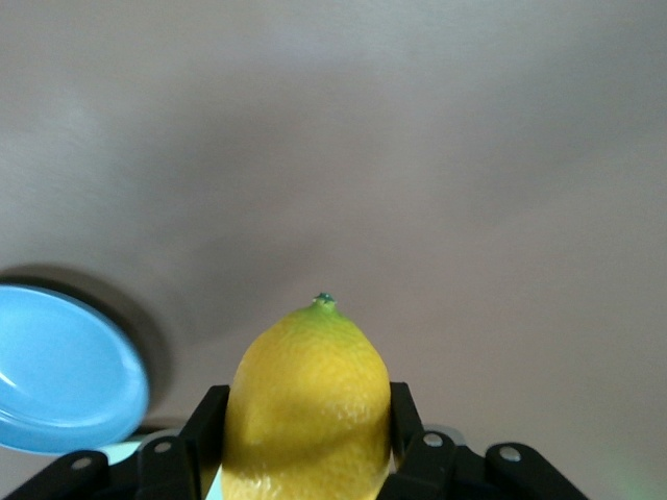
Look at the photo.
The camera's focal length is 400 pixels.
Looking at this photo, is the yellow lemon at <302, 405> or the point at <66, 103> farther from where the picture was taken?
point at <66, 103>
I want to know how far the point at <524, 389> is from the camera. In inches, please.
16.7
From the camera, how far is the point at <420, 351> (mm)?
398
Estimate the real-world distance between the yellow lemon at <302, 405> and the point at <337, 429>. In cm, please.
1.3
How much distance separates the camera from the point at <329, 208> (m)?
0.331
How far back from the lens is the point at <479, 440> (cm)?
45.7
